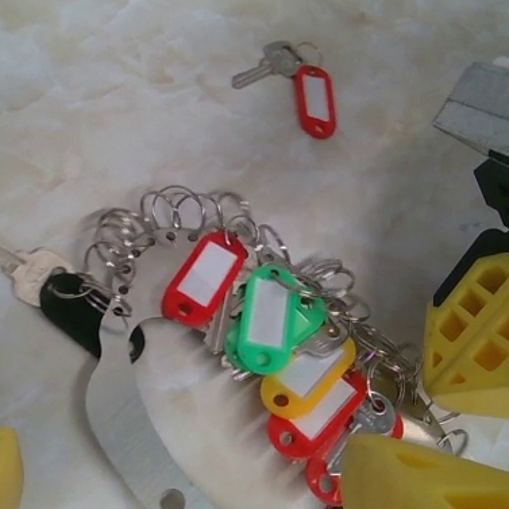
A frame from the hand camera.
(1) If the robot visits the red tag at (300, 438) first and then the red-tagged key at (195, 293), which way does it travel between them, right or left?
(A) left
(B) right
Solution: A
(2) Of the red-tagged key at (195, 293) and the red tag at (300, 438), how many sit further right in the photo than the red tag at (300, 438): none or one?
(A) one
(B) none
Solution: B
